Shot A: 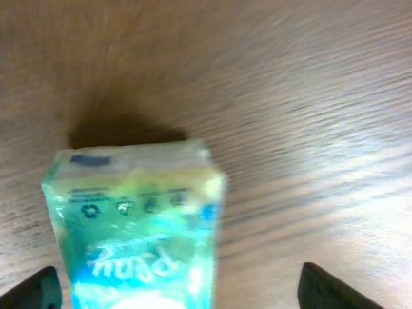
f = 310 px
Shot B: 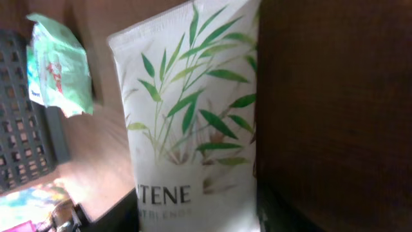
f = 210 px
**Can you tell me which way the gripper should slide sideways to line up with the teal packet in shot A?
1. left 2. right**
1.

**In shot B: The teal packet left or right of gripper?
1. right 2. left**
2.

